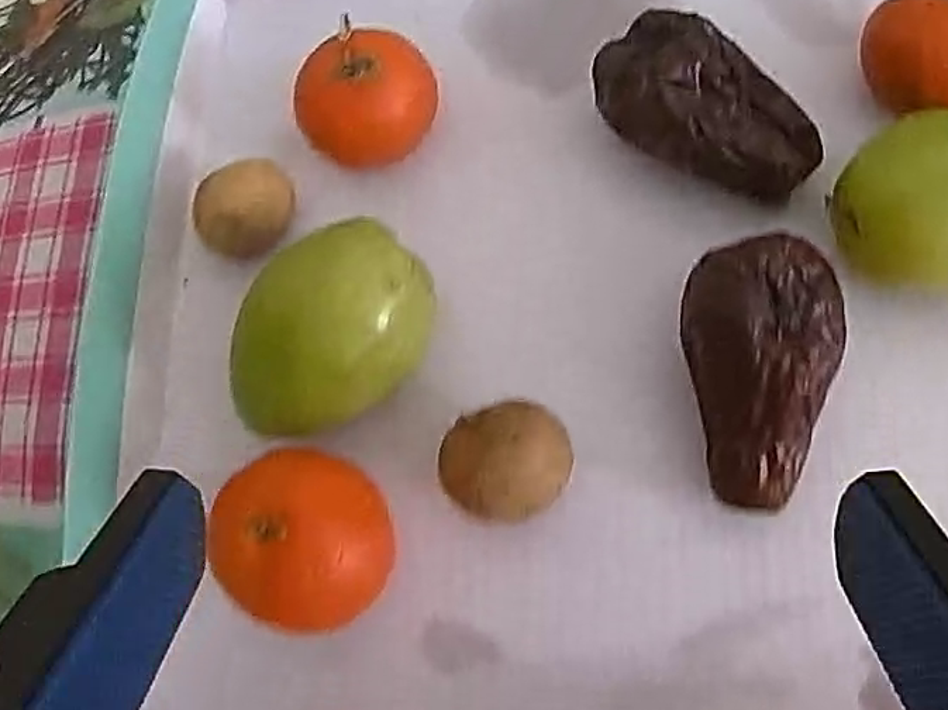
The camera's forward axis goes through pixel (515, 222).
Where is the tangerine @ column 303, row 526 located with respect to the camera? Answer as x, y, z in m, with axes x right, y down, z forward.

(-0.040, 0.054, 0.156)

